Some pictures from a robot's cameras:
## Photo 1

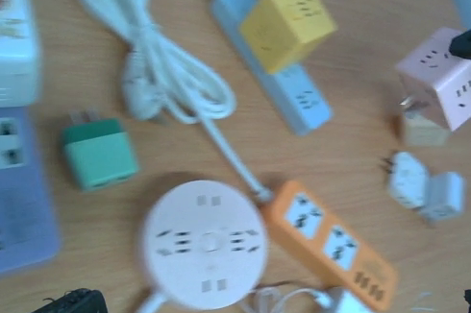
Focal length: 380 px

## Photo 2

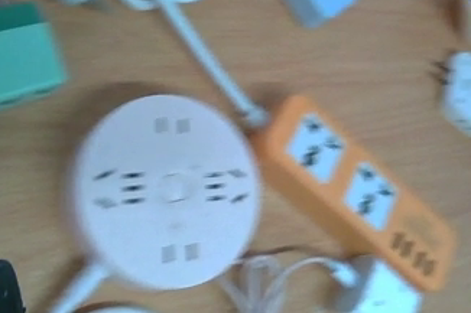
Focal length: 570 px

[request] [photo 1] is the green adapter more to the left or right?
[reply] left
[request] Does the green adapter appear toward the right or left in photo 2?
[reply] left
